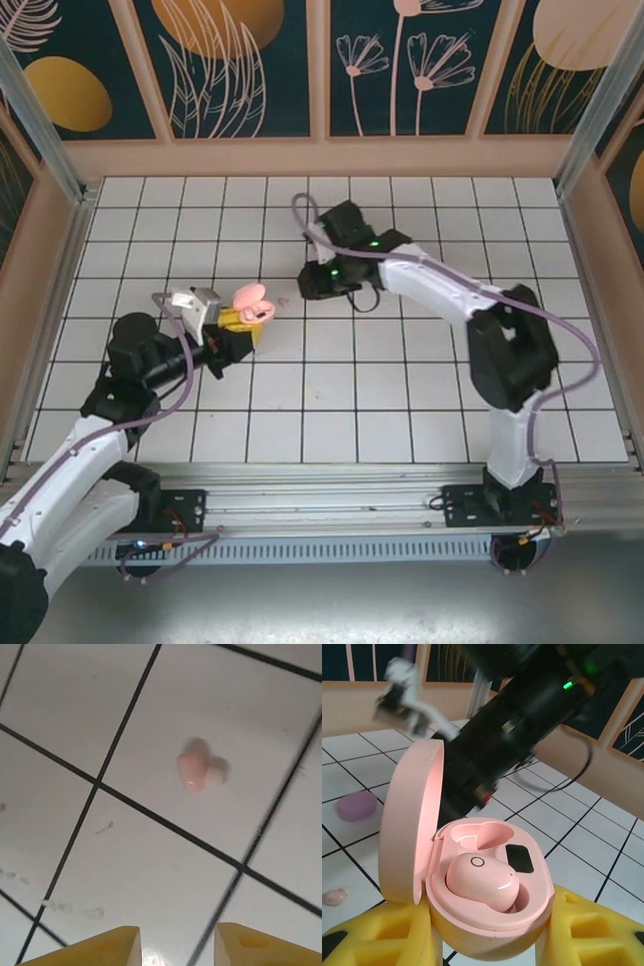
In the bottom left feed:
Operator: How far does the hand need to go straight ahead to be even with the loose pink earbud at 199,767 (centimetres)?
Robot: 12.5
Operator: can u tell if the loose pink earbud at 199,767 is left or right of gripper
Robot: right
